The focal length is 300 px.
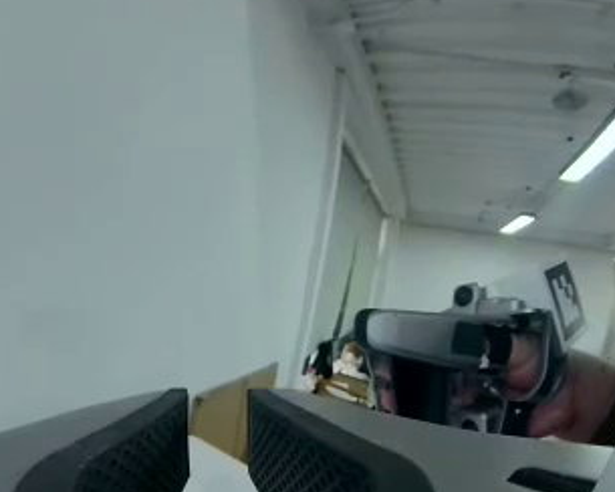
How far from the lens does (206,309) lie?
34.90 inches

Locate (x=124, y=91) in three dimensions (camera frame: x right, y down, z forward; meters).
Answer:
(-0.361, -0.330, 0.510)

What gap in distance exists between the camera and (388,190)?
418.7cm

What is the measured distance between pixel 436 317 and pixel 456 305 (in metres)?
0.086

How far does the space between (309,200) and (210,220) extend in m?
0.802

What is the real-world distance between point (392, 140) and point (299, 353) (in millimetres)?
2366

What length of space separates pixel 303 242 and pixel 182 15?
1.141 m

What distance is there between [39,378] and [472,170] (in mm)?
4025

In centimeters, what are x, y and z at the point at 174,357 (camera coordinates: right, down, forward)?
(-36.1, 32.5, 77.4)

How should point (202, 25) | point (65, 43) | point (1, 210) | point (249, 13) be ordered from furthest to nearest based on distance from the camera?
point (249, 13) > point (202, 25) > point (65, 43) > point (1, 210)

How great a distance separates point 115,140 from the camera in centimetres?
51.3

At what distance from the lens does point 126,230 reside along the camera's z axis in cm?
57.1

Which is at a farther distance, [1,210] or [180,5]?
[180,5]

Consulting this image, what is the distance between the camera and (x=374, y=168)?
10.905 feet

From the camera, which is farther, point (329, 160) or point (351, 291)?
point (351, 291)

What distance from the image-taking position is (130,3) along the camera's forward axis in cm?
47.3

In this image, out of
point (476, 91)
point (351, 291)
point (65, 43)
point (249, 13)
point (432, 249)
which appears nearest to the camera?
point (65, 43)

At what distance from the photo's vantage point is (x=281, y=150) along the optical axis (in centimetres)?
121.3

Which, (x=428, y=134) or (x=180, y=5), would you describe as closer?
(x=180, y=5)

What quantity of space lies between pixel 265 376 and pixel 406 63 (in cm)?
205.2

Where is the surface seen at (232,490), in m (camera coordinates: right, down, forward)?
(-0.109, 0.463, 0.473)

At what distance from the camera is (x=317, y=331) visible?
2860mm

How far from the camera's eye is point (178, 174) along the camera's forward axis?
699 millimetres
